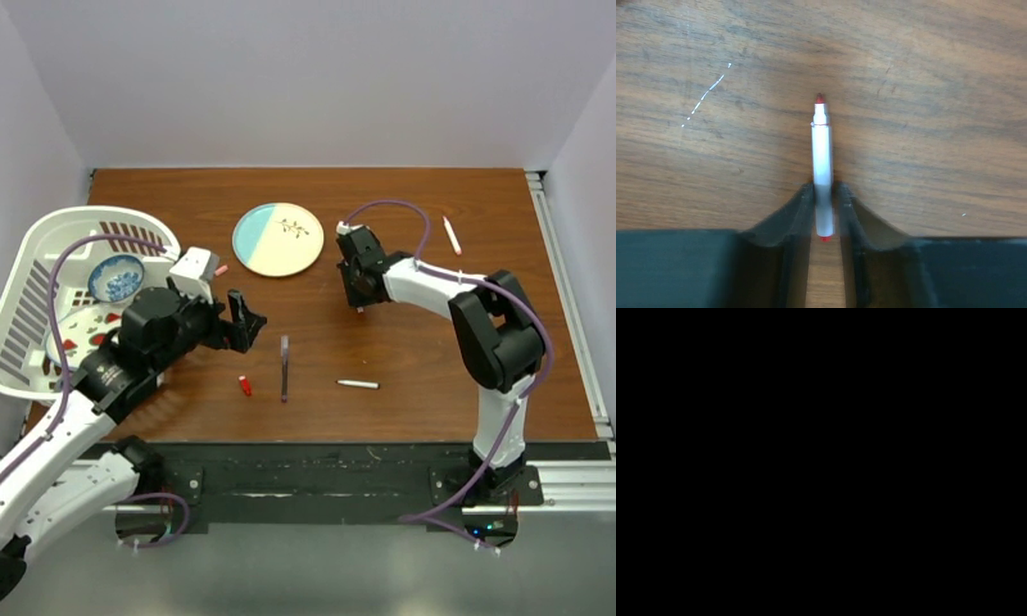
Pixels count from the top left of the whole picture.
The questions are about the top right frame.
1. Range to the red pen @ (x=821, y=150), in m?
0.138 m
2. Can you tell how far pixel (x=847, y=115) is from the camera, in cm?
13.9 cm
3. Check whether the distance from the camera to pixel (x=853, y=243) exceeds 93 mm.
no
